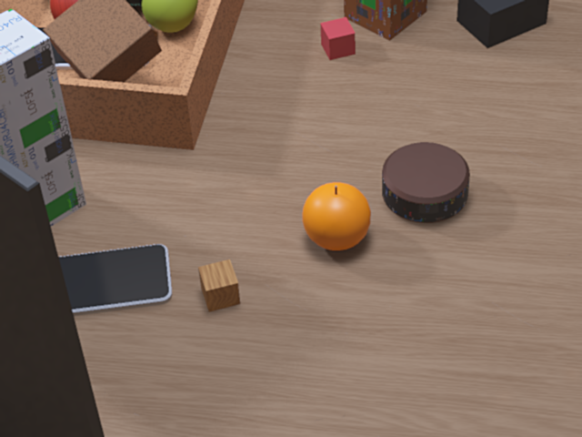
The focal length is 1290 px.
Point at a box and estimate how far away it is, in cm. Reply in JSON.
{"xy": [103, 39], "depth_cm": 131.4}
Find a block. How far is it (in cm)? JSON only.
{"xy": [219, 285], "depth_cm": 116.7}
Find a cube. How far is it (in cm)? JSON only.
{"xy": [337, 38], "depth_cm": 140.7}
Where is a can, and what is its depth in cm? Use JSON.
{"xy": [426, 182], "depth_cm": 123.9}
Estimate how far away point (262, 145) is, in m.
1.336
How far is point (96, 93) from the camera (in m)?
1.301
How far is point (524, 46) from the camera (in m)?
1.428
